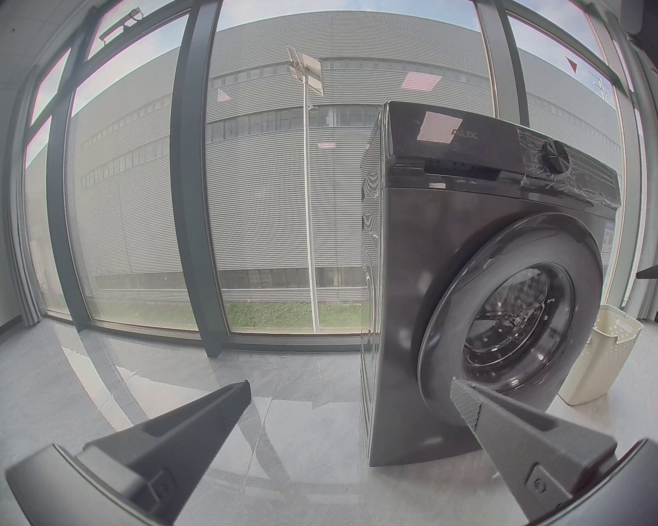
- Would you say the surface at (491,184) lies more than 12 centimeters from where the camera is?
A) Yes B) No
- A
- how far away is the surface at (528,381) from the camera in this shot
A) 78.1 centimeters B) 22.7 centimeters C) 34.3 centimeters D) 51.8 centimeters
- C
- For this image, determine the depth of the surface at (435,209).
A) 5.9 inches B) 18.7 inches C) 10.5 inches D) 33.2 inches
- C
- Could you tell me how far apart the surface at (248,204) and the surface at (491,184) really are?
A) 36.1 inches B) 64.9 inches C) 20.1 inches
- A
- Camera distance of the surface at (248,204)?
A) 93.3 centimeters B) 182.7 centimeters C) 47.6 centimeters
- A
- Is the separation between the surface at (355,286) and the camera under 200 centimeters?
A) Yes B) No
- A
